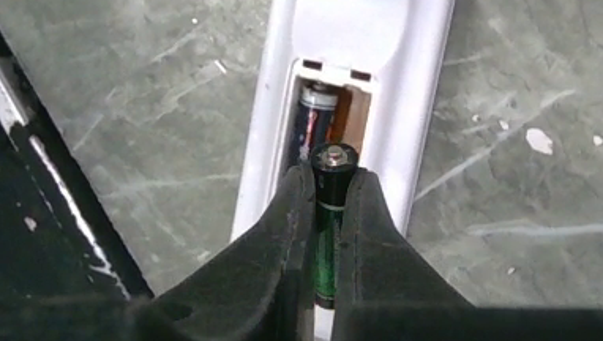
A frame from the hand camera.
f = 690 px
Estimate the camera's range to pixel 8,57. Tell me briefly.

Looking through the camera, pixel 8,57 is about 243 millimetres away.

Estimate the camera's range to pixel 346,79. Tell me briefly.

Looking through the camera, pixel 346,79 is about 178 millimetres away.

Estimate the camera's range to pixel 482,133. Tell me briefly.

Looking through the camera, pixel 482,133 is about 189 millimetres away.

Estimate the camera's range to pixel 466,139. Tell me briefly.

Looking through the camera, pixel 466,139 is about 191 millimetres away.

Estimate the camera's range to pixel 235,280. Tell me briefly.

Looking through the camera, pixel 235,280 is about 89 millimetres away.

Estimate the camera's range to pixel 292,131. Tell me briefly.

Looking through the camera, pixel 292,131 is about 189 millimetres away.

